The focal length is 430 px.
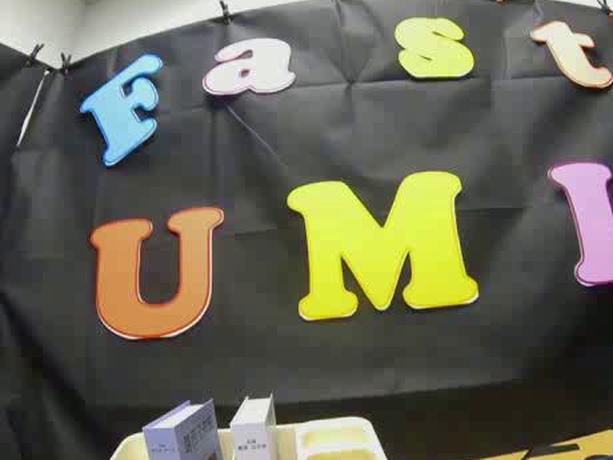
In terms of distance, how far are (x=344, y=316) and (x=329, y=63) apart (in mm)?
686

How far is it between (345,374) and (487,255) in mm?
377

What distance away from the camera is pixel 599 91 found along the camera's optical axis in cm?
78.1

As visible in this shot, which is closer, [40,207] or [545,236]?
[545,236]

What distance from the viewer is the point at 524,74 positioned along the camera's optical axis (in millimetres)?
871

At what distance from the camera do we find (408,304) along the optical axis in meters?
0.756

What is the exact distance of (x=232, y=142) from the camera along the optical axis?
3.008 feet

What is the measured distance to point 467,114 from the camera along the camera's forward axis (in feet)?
2.896

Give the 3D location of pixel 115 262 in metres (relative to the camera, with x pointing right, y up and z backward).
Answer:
(-0.401, -0.060, -0.825)

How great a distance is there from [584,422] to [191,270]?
89.7 cm

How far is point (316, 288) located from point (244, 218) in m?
0.217

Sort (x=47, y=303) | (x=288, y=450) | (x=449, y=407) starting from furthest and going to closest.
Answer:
1. (x=47, y=303)
2. (x=449, y=407)
3. (x=288, y=450)

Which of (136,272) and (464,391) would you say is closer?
(464,391)

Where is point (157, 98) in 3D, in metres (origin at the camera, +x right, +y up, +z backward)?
(-0.373, 0.403, -0.999)

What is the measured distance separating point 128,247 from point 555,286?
0.862 m

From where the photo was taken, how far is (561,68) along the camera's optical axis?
829 mm

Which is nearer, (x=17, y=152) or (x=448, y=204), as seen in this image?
(x=448, y=204)

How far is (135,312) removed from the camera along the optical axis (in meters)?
0.781

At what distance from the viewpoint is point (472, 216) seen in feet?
2.619

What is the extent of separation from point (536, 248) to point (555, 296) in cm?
11.3

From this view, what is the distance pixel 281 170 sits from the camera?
873mm

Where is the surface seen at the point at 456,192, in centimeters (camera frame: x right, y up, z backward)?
(29.9, 9.6, -81.9)

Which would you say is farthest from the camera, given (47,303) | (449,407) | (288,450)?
(47,303)
